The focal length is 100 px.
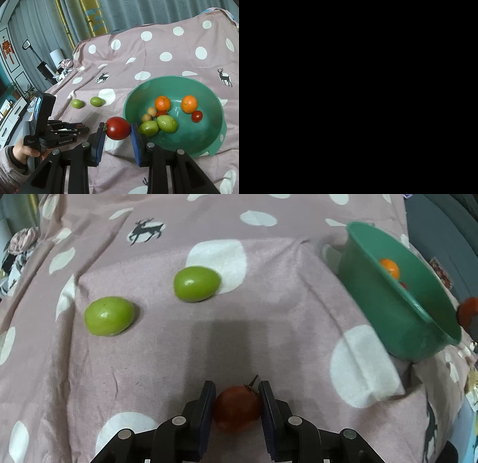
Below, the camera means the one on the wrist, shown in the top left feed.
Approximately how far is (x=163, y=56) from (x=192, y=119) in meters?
0.39

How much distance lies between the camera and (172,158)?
2.39 inches

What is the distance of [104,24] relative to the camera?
89.1 centimetres

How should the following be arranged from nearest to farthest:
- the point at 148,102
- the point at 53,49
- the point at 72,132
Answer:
1. the point at 72,132
2. the point at 148,102
3. the point at 53,49

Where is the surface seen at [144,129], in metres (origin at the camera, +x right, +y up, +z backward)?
(0.051, -0.066, -0.193)

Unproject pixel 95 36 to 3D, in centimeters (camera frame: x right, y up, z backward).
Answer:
(-26.4, 66.4, -93.2)

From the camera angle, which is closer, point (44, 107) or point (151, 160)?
point (151, 160)

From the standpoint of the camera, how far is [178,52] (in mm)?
427

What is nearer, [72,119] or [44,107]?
[44,107]

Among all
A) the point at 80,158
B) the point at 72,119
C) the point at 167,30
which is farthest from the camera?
the point at 167,30

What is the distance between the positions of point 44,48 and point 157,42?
167.3 centimetres

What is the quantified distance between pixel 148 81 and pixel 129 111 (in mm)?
92

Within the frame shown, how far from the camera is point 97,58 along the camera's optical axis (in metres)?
0.68

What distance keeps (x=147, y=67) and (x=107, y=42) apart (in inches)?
13.21

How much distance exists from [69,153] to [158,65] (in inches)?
18.87

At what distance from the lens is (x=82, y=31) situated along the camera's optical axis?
3.063ft

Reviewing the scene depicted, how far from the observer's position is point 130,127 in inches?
4.52

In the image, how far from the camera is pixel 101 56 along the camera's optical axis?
654 mm

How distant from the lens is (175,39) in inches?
16.80

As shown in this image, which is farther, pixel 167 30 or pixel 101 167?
pixel 167 30

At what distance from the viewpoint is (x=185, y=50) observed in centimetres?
40.1

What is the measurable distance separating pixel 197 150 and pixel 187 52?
1.535ft

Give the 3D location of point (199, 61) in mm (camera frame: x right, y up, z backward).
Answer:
(392, 180, -354)
